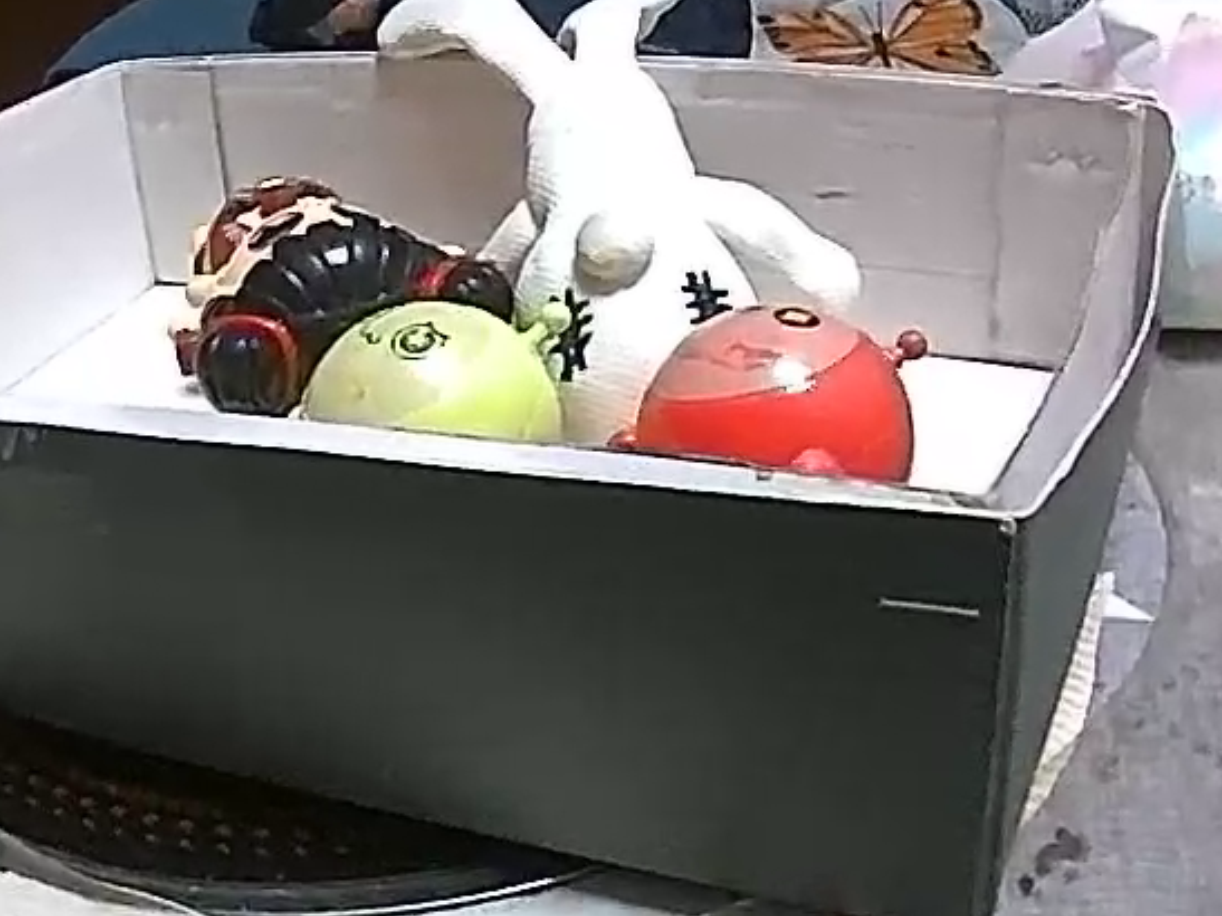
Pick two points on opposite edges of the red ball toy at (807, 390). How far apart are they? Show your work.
Real size ≈ 4.4 cm
Edge pixels: (655, 373), (910, 403)
Apparent size = √((910 - 655)² + (403 - 373)²) = 257 px
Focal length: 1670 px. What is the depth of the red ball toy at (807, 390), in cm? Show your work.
Distance = focal length × real size / apparent size = 1670 × 4.4 / 257 = 28.6 cm
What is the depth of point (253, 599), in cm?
25.2
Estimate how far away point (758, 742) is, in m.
0.224
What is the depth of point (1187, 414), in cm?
34.9
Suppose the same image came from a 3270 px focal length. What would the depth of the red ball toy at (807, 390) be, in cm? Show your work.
Distance = focal length × real size / apparent size = 3270 × 4.4 / 257 = 56.0 cm
